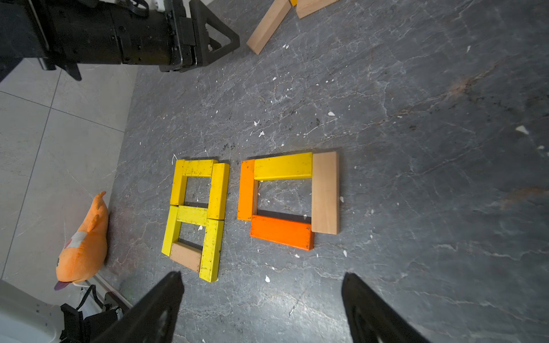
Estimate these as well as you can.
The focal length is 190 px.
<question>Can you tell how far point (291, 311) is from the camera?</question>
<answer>It's roughly 23.8 centimeters from the lens.</answer>
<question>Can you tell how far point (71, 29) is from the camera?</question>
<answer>It's roughly 17.7 centimeters from the lens.</answer>
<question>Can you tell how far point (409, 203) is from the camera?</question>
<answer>It's roughly 19.2 centimeters from the lens.</answer>
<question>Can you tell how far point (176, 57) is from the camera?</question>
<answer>It's roughly 23.4 centimeters from the lens.</answer>
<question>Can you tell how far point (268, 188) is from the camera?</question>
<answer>It's roughly 29.1 centimeters from the lens.</answer>
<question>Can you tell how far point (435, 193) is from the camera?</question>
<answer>It's roughly 18.3 centimeters from the lens.</answer>
